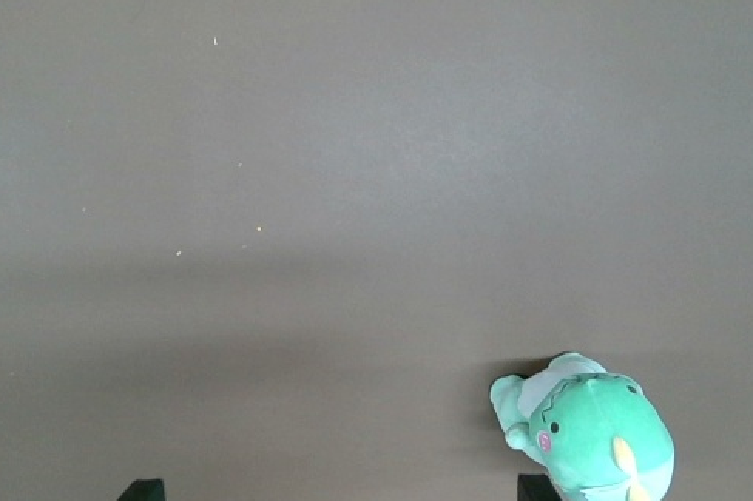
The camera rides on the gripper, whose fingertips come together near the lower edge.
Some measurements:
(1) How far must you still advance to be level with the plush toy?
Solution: 27.5 centimetres
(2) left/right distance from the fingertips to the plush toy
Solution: right by 16.2 centimetres
